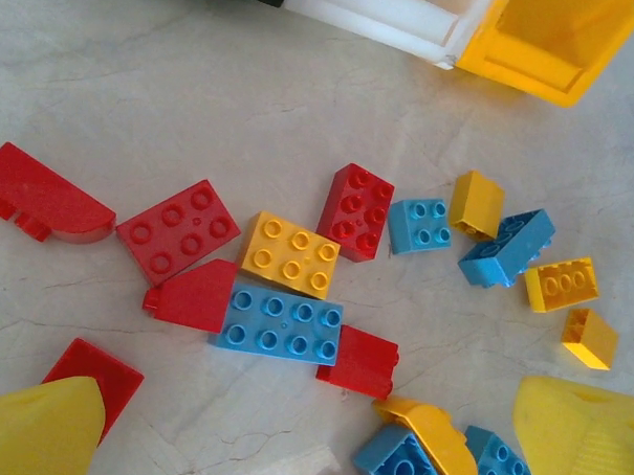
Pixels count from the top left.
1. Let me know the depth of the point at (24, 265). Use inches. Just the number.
6.8
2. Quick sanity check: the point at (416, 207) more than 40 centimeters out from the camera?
No.
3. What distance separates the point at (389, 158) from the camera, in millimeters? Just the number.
273
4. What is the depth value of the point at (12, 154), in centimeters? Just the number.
15.2
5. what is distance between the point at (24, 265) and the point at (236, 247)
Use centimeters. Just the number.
9.6
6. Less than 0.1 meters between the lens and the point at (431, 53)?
No.
